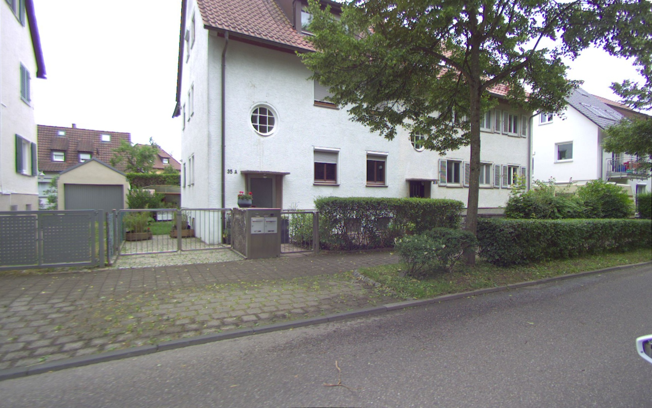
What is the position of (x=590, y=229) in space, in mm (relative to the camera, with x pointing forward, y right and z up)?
(10045, 7876, -662)

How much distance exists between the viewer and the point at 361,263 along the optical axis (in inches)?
314

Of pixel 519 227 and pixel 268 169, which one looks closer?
pixel 519 227

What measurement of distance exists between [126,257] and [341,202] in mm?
5529

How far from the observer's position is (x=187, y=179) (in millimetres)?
15193

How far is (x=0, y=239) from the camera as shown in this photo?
6.18 metres

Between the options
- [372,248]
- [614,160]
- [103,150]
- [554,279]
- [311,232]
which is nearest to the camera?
[554,279]

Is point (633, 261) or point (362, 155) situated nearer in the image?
point (633, 261)

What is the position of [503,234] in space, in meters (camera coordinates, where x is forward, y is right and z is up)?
(7.51, 3.92, -0.61)

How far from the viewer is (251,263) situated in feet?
25.4

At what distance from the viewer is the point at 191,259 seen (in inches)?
310

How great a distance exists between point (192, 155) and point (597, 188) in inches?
764

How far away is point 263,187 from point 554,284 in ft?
29.2

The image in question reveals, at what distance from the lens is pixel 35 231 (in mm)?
6445

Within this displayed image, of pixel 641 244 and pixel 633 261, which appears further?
pixel 641 244

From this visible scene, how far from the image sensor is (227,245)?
31.1ft

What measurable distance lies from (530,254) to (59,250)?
35.0 feet

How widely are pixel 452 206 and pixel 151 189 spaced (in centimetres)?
1649

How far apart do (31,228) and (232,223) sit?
422 centimetres

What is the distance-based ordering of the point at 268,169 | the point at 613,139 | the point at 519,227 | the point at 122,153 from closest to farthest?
the point at 519,227 → the point at 268,169 → the point at 613,139 → the point at 122,153

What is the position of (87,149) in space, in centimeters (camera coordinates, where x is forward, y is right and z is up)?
(3241, -2338, 534)

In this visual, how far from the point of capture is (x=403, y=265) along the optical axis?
6995mm

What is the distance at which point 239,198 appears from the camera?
937cm
